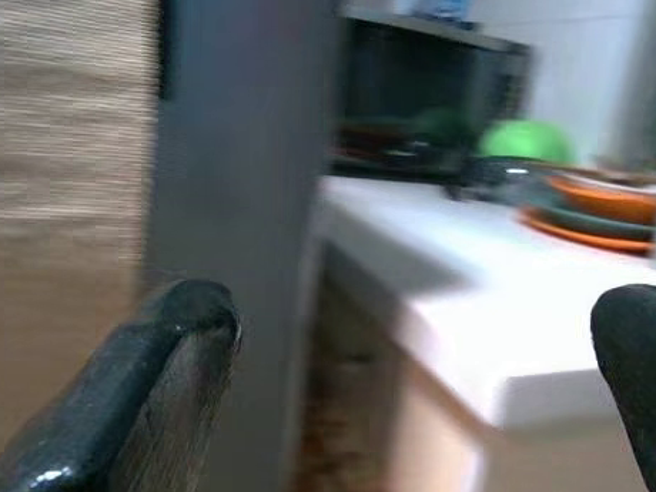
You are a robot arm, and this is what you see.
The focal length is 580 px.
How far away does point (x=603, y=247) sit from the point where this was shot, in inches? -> 29.8 in
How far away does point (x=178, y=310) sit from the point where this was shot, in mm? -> 81 mm
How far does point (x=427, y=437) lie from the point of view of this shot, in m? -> 0.435 m
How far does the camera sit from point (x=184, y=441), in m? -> 0.078 m
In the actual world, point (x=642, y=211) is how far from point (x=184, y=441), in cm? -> 79.7 cm
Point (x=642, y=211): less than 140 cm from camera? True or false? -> true
